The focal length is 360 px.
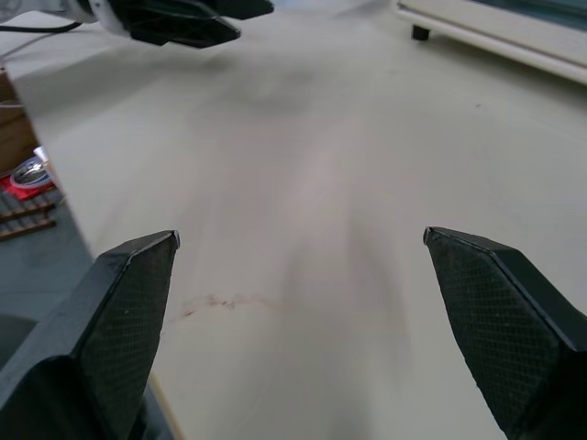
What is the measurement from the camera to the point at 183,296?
0.164 m

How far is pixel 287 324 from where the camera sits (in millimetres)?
150

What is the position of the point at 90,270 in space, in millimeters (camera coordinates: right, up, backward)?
(-39, -10, -70)

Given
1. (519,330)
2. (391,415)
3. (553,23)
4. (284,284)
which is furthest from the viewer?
(553,23)

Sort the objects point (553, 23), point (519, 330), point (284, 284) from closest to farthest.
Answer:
point (519, 330) < point (284, 284) < point (553, 23)

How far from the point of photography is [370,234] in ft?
0.594

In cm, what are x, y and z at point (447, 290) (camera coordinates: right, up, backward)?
(4.1, -1.8, -9.2)

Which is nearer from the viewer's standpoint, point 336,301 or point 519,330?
point 519,330

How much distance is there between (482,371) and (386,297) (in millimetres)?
79

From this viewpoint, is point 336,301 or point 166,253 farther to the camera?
point 336,301

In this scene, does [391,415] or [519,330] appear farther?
[391,415]

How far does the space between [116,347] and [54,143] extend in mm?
250

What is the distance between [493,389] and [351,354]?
0.234ft

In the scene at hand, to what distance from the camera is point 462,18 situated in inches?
11.36

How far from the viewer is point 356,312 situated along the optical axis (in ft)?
0.497

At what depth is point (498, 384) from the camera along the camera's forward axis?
0.070 meters

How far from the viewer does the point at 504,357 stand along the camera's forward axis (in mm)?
68

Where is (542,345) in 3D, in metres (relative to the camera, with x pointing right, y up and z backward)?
(0.042, -0.021, -0.060)

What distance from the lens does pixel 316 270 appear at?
0.169 metres

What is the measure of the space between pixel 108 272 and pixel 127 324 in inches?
0.42

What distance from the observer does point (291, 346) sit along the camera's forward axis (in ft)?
0.469

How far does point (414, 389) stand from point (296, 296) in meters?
0.059

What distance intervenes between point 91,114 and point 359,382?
27.1 centimetres
